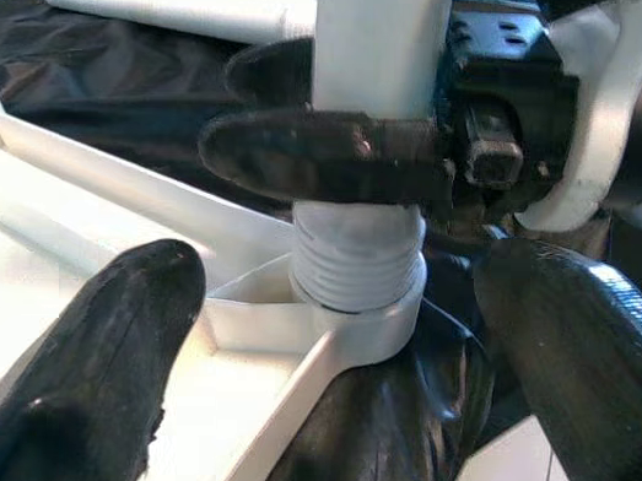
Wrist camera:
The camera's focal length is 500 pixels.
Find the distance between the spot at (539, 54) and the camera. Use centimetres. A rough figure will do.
13 centimetres
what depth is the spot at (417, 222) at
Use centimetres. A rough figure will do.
18 centimetres
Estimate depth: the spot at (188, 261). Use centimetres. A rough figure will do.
9 centimetres
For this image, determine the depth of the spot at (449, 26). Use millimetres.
143 millimetres
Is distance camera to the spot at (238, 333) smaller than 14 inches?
yes
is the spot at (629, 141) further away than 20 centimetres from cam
no
